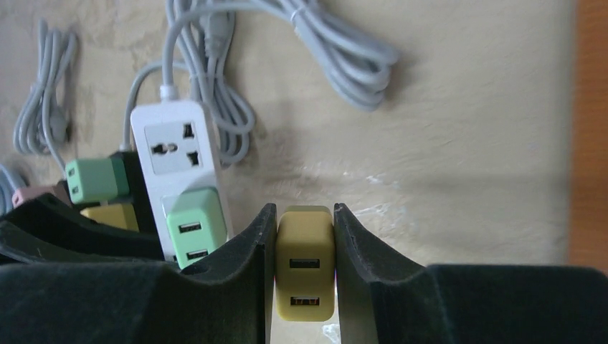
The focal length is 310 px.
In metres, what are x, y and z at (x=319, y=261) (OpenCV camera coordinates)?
(0.004, 0.031, 0.115)

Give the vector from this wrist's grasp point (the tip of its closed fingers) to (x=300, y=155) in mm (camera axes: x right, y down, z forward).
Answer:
(-6, -33, 115)

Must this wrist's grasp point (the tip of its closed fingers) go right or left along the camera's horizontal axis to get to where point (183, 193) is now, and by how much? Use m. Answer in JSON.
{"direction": "left", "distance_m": 0.086}

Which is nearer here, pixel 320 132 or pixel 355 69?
pixel 355 69

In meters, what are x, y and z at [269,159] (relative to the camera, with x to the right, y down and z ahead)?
(-0.036, -0.016, 0.279)

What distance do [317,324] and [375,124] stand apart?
17.3 cm

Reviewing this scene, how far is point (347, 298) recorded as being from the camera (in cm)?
8.5

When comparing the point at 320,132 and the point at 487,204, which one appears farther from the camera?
the point at 320,132

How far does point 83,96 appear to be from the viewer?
0.42 metres

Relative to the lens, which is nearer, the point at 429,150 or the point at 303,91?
the point at 429,150

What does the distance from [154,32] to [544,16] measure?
359 millimetres

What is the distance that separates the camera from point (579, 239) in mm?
165

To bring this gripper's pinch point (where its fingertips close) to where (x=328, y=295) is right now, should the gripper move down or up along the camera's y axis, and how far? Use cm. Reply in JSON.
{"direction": "down", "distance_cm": 3.0}

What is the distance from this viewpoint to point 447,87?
0.686 feet

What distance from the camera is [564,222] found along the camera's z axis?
182 mm

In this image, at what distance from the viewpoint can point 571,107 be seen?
0.585ft

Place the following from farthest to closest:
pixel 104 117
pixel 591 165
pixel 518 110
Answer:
pixel 104 117 > pixel 518 110 > pixel 591 165

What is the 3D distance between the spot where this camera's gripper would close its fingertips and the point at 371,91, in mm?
103

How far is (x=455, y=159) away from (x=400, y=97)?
5.8 cm

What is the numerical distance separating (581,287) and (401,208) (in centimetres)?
19.7

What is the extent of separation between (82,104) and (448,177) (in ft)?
1.54

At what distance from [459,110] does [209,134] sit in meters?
0.17

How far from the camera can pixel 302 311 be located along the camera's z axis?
12.3 centimetres

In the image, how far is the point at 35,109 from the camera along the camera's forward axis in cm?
40.5

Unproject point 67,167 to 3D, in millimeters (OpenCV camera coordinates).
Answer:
(-235, -10, 299)

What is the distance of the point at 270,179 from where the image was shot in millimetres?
280

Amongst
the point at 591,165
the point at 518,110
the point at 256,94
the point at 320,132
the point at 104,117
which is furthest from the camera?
the point at 104,117
